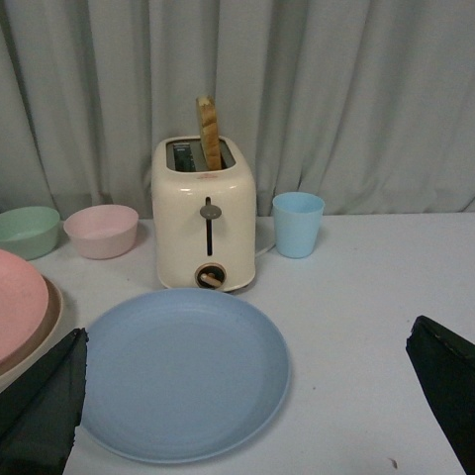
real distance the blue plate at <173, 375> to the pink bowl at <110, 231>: 34 cm.
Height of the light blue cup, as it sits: 8 cm.
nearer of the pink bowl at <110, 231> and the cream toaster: The cream toaster.
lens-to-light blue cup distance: 56 cm.
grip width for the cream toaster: 12 cm.
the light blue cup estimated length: 10 cm.
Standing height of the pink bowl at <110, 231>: 5 cm.
